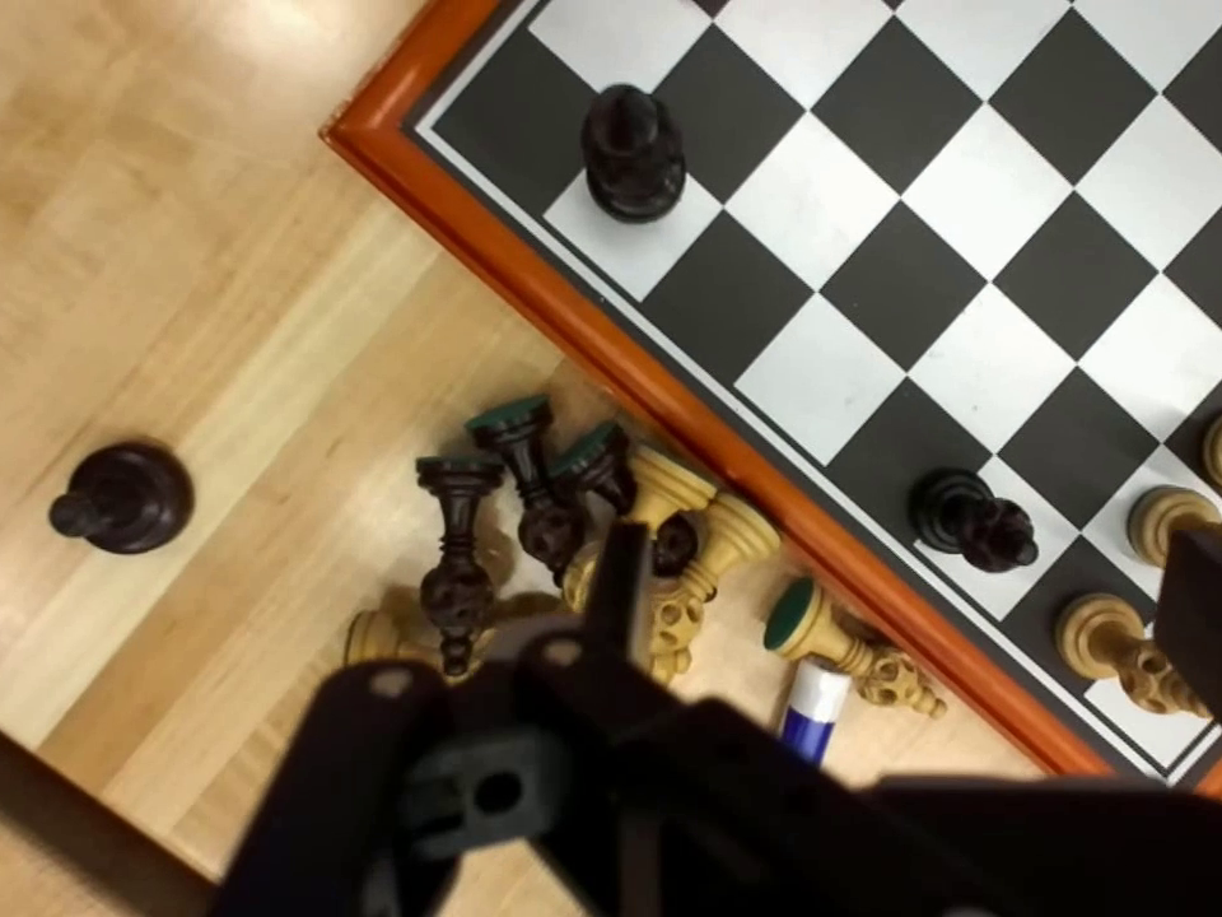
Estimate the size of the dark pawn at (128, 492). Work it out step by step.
Physical span: about 3.7 cm
Edge pixels: (106, 552), (148, 440)
Span in the image = sqrt((148 - 106)^2 + (552 - 440)^2) = 120 px
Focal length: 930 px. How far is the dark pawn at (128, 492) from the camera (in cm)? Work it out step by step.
Depth = focal length * physical span / span in the image = 930 * 3.7 / 120 = 28.7 cm
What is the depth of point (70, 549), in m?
0.307
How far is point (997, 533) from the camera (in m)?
0.250
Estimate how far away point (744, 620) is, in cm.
32.4
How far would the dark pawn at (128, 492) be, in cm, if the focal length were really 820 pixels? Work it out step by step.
Depth = focal length * physical span / span in the image = 820 * 3.7 / 120 = 25.3 cm
